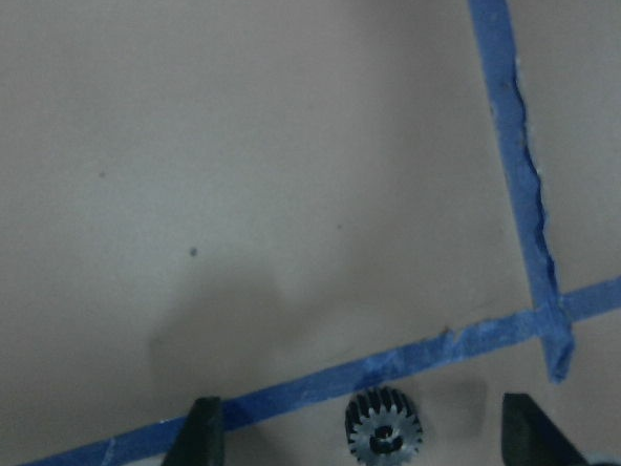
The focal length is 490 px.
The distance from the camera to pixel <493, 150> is 133 mm.
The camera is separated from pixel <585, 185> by 136 mm.
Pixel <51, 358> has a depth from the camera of 141 mm.
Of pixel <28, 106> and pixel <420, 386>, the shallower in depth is pixel <28, 106>.
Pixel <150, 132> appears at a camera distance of 129 mm.
